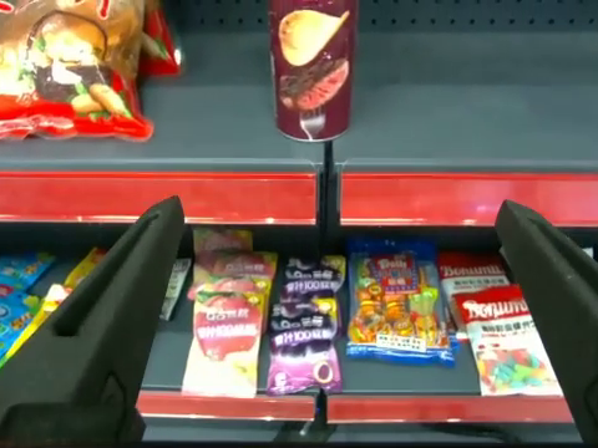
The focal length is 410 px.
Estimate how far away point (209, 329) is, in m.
0.640
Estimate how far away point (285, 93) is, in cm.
31.2
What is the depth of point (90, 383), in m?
0.069
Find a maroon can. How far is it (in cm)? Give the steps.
Location: (312, 69)
Edges: (273, 70), (353, 70)
Span in the image = 353 - 273 = 80 px
Actual span ≈ 6.0 cm
Depth = focal length × actual span / span in the image = 410 × 6.0 / 80 = 30.8 cm
